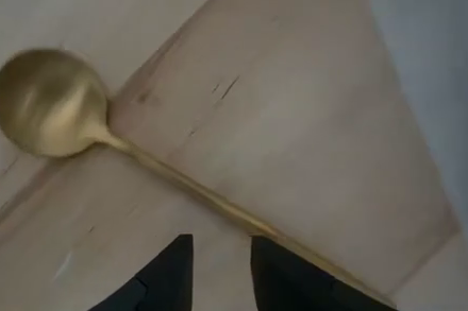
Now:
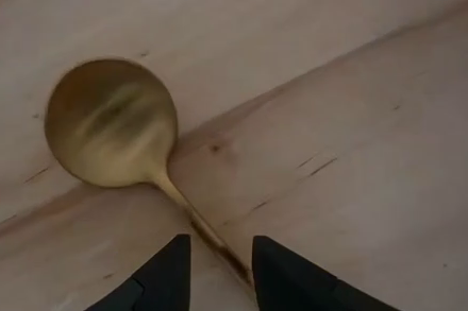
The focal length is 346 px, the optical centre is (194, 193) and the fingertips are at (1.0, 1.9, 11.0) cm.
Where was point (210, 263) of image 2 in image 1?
[169, 191]
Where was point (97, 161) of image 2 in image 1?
[53, 138]
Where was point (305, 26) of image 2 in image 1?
out of view
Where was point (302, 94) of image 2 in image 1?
[196, 33]
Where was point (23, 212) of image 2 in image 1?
[11, 198]
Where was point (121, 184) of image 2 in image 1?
[79, 149]
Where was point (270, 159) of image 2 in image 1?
[188, 93]
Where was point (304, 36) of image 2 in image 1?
out of view
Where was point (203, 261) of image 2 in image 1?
[163, 192]
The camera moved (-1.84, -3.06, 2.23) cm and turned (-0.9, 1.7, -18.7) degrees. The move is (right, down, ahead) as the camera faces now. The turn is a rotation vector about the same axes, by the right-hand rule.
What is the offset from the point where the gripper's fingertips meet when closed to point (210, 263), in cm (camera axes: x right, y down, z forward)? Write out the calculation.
Match in image 1: (169, 191)
Lens distortion: small
Without the rotation = (169, 191) rotated by (0.9, -1.7, 18.7) degrees = (162, 176)
Parallax in y = 176 − 263 = -87 px
Pixels from centre = 176 − 193 = -17 px
Depth = (focal length × move down − pixels from centre × move ahead) ÷ parallax = (346 × (-3.06) − (-17) × 2.23) ÷ (-87) = (-1058.76 − (-37.91)) ÷ (-87) = -1020.85 ÷ (-87) = 11.7 cm
Right of the camera = (x − centre x) × depth ÷ focal length = (210 − 194) × 11.7 ÷ 346 = 0.5 cm
Down from the camera = (y − centre y) × depth ÷ focal length = (263 − 193) × 11.7 ÷ 346 = 2.4 cm
Offset = (right, down, depth) − fingertips = (0.5, 2.4, 11.7) − (1.0, 1.9, 11.0) = (-0.5, 0.5, 0.7) cm
Between the fingers? maybe
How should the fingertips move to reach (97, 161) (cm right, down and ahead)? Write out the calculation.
Match in image 1: (53, 138)
Lens distortion: small
Without the rotation = (53, 138) rotated by (0.9, -1.7, 18.7) degrees = (67, 87)
Parallax in y = 87 − 161 = -74 px
Pixels from centre = 87 − 193 = -106 px
Depth = (focal length × move down − pixels from centre × move ahead) ÷ parallax = (346 × (-3.06) − (-106) × 2.23) ÷ (-74) = (-1058.76 − (-236.38)) ÷ (-74) = -822.38 ÷ (-74) = 11.1 cm
Right of the camera = (x − centre x) × depth ÷ focal length = (97 − 194) × 11.1 ÷ 346 = -3.1 cm
Down from the camera = (y − centre y) × depth ÷ focal length = (161 − 193) × 11.1 ÷ 346 = -1.0 cm
Offset = (right, down, depth) − fingertips = (-3.1, -1.0, 11.1) − (1.0, 1.9, 11.0) = (-4.1, -2.9, 0.1) cm
Between the fingers? no
